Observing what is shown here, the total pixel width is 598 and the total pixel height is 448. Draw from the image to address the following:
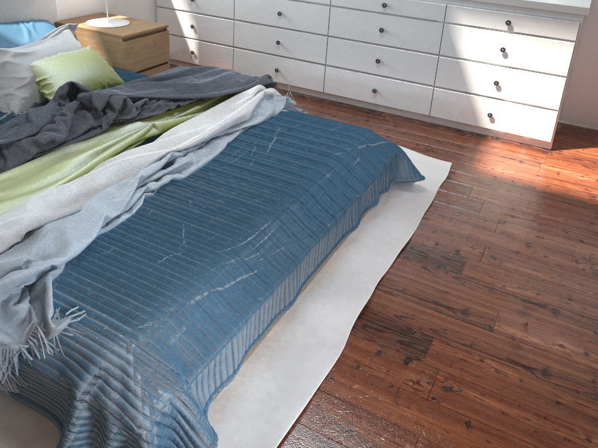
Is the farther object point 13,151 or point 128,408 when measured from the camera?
point 13,151

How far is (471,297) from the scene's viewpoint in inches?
88.3

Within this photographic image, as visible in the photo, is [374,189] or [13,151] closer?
[13,151]

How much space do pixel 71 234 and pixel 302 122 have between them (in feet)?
4.65

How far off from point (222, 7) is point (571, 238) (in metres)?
2.84

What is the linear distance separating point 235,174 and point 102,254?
68 cm

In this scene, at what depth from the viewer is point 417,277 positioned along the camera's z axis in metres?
2.33

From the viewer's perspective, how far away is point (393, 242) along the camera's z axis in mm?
2487

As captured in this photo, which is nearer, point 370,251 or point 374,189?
point 370,251

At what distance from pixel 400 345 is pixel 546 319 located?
0.58m

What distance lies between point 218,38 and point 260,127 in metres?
1.78

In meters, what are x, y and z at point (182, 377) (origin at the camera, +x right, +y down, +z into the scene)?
(-0.30, 0.38, 1.53)

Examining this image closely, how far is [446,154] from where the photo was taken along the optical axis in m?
3.34

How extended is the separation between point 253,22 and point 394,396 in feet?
9.83

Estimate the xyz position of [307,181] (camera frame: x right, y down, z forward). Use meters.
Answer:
(0.03, -0.17, 2.31)

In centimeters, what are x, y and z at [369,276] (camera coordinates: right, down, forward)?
(27, 20, 229)

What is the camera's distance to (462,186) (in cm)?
301

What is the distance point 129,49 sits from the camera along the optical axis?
3.39 metres

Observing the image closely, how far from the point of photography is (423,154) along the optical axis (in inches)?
131

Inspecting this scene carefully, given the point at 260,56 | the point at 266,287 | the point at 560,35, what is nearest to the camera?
the point at 266,287

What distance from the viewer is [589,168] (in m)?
3.30

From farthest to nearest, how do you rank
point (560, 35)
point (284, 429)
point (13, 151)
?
point (560, 35) > point (13, 151) > point (284, 429)

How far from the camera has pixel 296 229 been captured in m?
2.10
